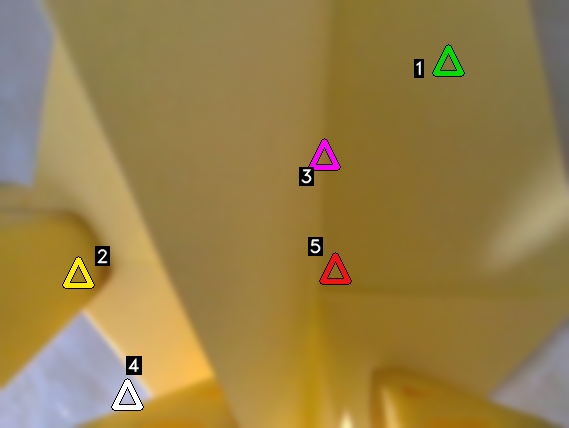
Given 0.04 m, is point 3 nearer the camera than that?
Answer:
no
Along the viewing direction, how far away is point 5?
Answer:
about 0.09 m
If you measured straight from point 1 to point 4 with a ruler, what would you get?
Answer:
about 0.16 m
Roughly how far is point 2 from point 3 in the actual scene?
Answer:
about 0.05 m
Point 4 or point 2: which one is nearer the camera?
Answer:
point 2
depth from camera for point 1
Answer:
about 0.07 m
